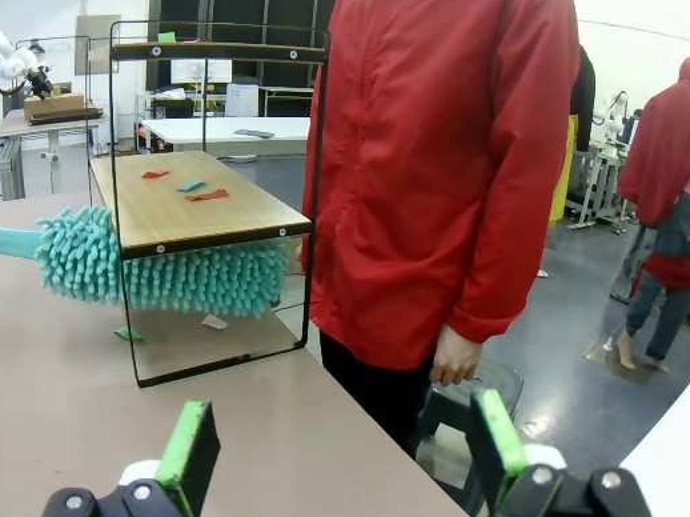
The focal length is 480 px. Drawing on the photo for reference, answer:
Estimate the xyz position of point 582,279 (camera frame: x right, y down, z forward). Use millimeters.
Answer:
(1645, 133, 3033)

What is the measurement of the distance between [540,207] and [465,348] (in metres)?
0.199

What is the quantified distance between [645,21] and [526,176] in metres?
5.672

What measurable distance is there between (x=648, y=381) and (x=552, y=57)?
2.099 m

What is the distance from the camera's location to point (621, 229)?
432.1cm

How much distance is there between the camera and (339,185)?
66.2 cm

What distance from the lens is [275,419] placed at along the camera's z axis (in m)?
0.457

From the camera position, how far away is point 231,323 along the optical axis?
2.003 feet

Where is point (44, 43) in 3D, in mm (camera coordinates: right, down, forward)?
(-3733, -2751, 4755)

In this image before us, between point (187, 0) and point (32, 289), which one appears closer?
point (32, 289)

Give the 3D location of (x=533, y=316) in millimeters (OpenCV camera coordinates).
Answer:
(1032, 310, 2469)

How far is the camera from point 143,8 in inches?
207.79

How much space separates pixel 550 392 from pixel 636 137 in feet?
4.055

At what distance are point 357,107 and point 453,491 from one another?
111.8 cm

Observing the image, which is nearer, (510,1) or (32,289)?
(510,1)

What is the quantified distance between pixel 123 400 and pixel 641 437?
1.927 metres

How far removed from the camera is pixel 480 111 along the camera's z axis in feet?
1.747

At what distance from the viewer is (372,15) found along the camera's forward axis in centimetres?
60.5

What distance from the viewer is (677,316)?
185.9cm

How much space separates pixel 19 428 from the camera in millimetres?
375

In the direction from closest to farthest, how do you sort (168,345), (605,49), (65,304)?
(168,345) < (65,304) < (605,49)

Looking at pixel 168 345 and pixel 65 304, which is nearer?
pixel 168 345

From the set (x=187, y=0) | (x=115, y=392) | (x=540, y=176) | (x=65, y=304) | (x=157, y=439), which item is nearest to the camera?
(x=157, y=439)
